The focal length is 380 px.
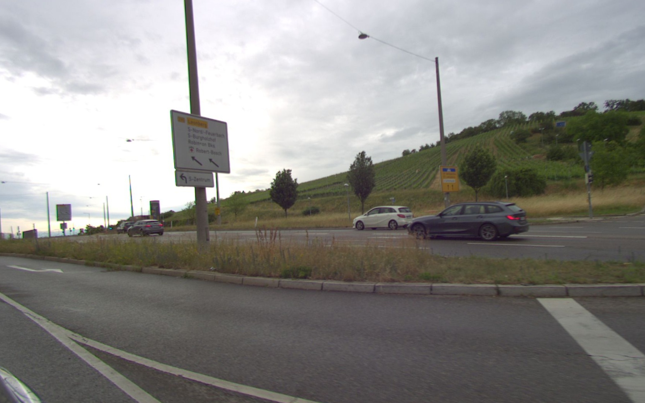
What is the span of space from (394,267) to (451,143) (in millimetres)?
20716

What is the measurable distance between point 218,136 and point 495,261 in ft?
31.9

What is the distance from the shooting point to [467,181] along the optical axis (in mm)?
33416

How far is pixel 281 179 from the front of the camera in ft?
166

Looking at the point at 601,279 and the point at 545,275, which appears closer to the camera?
the point at 601,279

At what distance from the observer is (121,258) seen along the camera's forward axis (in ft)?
41.1

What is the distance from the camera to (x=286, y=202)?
5104 centimetres

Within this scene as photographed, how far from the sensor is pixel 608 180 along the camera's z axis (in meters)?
39.8

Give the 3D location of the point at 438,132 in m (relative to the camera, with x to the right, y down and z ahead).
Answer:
(8.09, -4.70, 26.63)

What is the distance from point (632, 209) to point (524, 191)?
2843 centimetres

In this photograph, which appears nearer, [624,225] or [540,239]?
[540,239]

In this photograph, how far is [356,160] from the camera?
4359 centimetres

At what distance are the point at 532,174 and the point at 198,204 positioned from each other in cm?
5518

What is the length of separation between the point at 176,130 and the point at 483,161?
27175 millimetres

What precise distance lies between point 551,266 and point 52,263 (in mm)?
18521

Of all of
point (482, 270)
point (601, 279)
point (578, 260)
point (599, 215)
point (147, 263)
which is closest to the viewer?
point (601, 279)

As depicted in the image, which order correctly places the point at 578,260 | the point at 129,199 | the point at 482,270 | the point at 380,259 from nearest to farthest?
the point at 482,270
the point at 380,259
the point at 578,260
the point at 129,199

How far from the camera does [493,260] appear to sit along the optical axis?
867cm

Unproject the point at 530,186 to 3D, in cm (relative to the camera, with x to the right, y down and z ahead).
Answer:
(2972, -205, 5421)

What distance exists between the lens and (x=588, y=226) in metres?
19.8

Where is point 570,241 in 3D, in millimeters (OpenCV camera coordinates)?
(8352, 1311, 12701)

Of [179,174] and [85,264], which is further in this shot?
[85,264]

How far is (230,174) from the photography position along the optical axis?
13.5 meters
